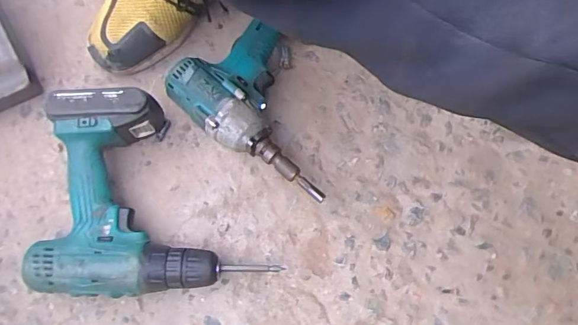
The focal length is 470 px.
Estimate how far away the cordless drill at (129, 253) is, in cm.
48.2
